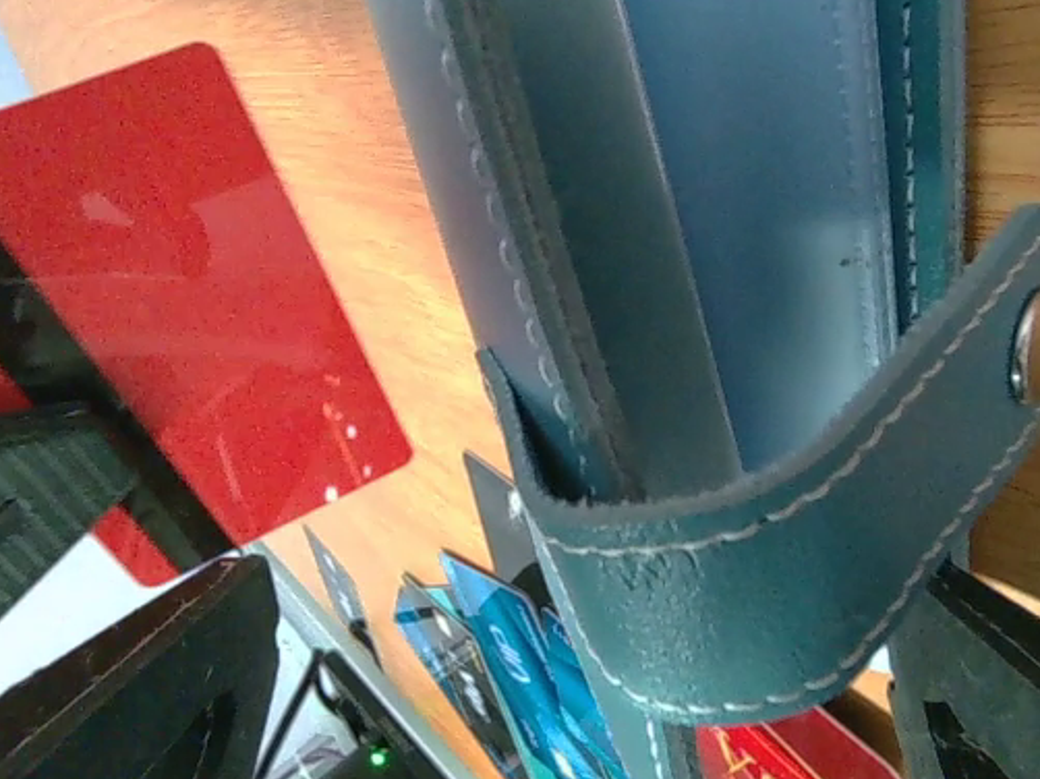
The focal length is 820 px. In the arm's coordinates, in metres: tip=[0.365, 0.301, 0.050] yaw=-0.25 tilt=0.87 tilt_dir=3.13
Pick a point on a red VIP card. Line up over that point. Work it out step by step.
Red VIP card: at (117, 260)
Going straight down, the gripper lands at: (779, 448)
Offset right in the picture ≈ -0.074 m
Offset up in the picture ≈ 0.021 m
Picture right, in the arm's axes = (cos(yaw), sin(yaw)) = (cos(-0.25), sin(-0.25)) = (0.969, -0.247)
Picture up, in the arm's axes = (-sin(yaw), cos(yaw)) = (0.247, 0.969)
Move = offset right · picture right + offset up · picture up = -0.074 · (0.969, -0.247) + 0.021 · (0.247, 0.969) = (-0.067, 0.039) m
Target = tip + move = (0.365, 0.301) + (-0.067, 0.039) = (0.298, 0.340) m
Length of the move = √((-0.067)² + 0.039²) = 0.078 m
Lined up before the move (within 0.02 m)? 0.078 ≥ 0.02, so no
